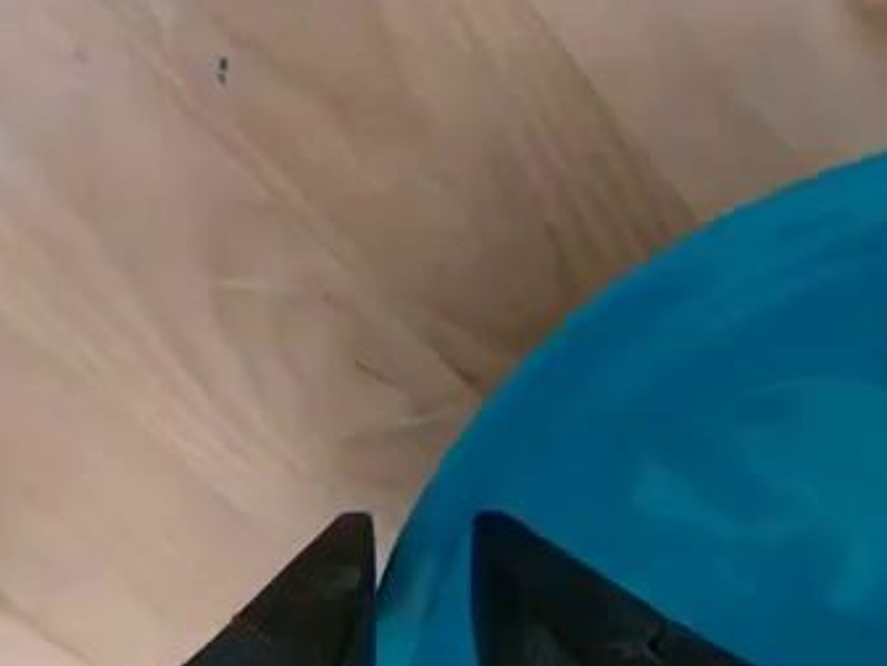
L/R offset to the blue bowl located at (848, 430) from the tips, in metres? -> 0.064 m to the right.
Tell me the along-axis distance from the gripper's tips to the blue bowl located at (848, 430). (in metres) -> 0.024 m.
